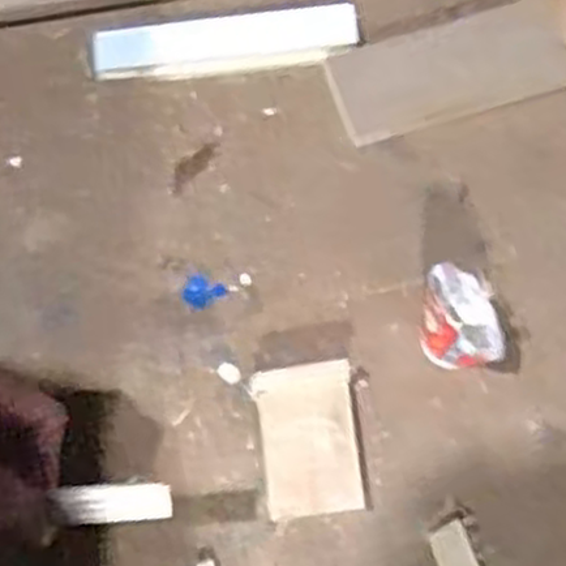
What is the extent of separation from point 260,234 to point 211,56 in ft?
0.481

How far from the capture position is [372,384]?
2.189 feet

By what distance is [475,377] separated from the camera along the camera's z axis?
66.4 cm

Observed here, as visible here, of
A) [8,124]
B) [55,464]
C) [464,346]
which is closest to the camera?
[55,464]

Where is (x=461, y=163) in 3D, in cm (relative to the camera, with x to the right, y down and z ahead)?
(13.2, -8.8, 71.2)

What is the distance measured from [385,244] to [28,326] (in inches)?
10.21

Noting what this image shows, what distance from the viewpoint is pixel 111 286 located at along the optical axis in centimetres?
69.9

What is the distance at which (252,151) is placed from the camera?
723 mm

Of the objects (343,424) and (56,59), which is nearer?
(343,424)

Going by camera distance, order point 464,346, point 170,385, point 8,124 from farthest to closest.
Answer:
point 8,124
point 170,385
point 464,346

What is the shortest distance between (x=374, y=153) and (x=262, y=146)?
8.4 centimetres

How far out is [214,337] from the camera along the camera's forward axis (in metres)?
0.685

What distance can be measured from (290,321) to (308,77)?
19.0cm

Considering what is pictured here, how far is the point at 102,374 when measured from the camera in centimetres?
67.5

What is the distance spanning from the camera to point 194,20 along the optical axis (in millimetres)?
745

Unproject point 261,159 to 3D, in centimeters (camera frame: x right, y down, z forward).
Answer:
(-1.6, -9.2, 72.1)

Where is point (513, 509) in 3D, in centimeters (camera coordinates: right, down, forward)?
(14.6, 14.3, 63.3)

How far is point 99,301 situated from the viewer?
69.6 cm

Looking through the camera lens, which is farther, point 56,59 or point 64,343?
point 56,59

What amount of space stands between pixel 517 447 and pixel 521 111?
24.6 cm

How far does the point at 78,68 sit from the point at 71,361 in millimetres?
232

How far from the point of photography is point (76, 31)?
2.500ft

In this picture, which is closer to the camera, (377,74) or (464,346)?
(464,346)
